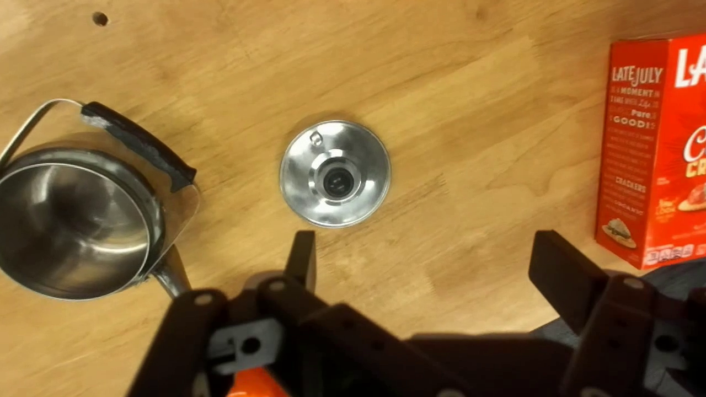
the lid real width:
97 mm
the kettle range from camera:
325 mm
